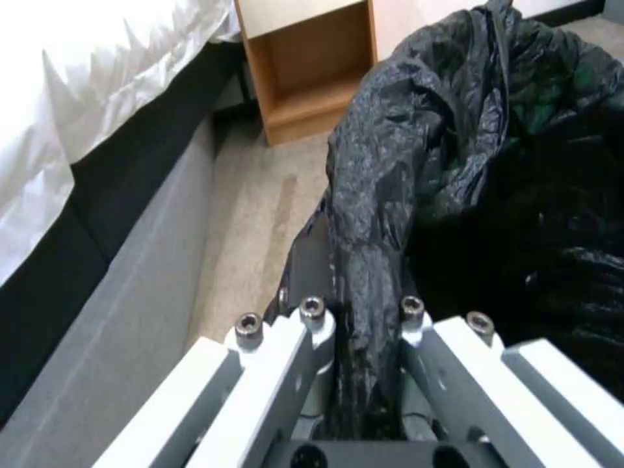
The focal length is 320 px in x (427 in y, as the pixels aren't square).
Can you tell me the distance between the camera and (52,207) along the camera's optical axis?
1.092 feet

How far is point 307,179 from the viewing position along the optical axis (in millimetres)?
907

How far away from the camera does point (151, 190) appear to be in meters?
0.60

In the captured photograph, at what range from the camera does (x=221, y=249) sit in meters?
0.78

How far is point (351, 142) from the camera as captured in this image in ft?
0.40

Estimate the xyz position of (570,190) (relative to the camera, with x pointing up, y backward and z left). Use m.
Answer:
(0.019, -0.182, -0.151)

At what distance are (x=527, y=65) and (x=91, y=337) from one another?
48.3cm

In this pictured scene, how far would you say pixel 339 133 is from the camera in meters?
0.13

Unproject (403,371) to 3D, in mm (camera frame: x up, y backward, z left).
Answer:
(-31, -96, -28)

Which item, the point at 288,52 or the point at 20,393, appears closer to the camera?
the point at 20,393

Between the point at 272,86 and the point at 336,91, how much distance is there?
0.24 metres

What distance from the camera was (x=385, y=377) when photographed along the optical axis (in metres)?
0.09

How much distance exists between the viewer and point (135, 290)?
18.74 inches

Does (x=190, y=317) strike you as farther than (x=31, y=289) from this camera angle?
Yes

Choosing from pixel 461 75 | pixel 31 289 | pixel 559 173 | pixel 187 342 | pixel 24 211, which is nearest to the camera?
pixel 461 75

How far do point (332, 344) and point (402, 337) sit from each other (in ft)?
0.07

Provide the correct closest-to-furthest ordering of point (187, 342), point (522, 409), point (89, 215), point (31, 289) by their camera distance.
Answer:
point (522, 409) → point (31, 289) → point (89, 215) → point (187, 342)

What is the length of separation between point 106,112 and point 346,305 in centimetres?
46.6

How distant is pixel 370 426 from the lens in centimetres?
8.8

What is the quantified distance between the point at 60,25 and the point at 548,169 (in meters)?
0.46

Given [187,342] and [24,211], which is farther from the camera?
[187,342]

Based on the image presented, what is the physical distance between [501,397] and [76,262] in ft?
1.64

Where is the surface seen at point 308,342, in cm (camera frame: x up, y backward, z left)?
(-2.3, -8.9, 0.1)
